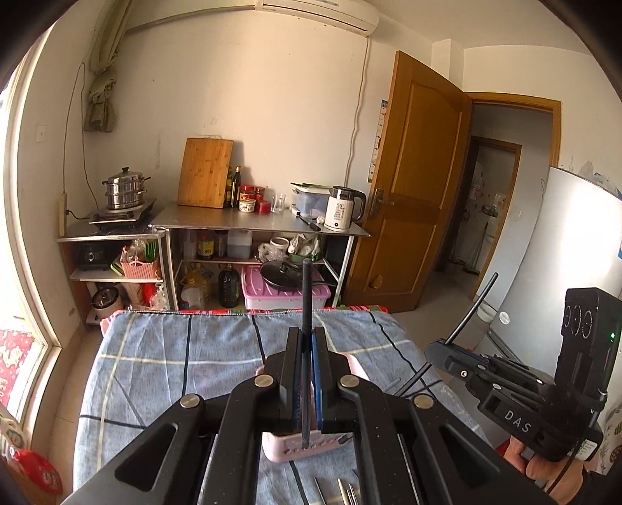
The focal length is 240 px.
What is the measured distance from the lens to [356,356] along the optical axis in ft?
1.721

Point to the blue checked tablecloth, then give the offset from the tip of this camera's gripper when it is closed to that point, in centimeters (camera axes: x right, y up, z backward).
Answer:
(163, 365), offset (-29.0, -15.4, -26.0)

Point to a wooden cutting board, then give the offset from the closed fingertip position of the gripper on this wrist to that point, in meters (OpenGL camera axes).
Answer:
[205,173], offset (-0.630, 0.642, -1.158)

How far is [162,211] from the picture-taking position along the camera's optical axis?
45.65 inches

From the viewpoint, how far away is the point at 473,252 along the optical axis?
322.4 centimetres

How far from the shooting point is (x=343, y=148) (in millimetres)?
1514

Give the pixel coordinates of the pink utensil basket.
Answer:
[280,453]

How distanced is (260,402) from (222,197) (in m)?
1.484

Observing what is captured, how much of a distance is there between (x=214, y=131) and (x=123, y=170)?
60.9 centimetres

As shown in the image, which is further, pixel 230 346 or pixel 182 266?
pixel 182 266

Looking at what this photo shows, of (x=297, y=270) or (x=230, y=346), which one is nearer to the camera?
(x=230, y=346)

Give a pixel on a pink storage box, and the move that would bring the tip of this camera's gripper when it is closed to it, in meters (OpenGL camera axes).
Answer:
(286,297), offset (-0.125, -0.113, -1.235)

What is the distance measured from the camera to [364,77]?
1262 millimetres

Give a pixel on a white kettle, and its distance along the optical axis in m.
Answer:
[344,208], 1.244 m

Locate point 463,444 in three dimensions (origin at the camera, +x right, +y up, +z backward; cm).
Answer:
(4.6, -5.1, -4.5)

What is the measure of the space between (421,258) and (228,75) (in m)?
1.924

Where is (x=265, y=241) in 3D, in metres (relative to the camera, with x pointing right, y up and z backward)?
(-0.299, 0.211, -1.643)

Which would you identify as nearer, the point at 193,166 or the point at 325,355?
the point at 325,355

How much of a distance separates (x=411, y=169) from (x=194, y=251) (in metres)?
1.495

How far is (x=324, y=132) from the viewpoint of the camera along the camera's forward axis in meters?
1.423

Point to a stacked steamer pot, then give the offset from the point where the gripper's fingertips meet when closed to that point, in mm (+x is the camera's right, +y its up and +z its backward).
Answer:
(124,192), offset (-979, 458, -818)

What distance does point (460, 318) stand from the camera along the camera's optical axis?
6.742 feet

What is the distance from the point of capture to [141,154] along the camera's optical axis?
3.679 feet
